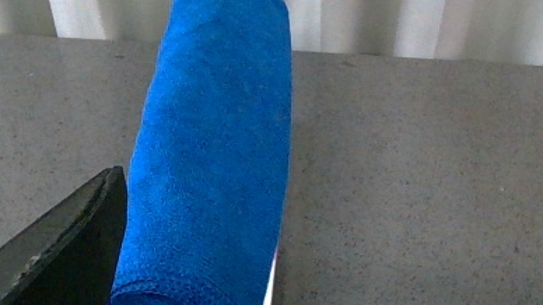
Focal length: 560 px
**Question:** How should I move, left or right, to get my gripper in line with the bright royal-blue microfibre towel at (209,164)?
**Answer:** left

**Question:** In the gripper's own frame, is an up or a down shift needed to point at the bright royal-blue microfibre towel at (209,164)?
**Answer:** down

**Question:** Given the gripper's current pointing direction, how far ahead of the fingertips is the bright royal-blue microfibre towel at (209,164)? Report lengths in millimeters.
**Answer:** 162 mm

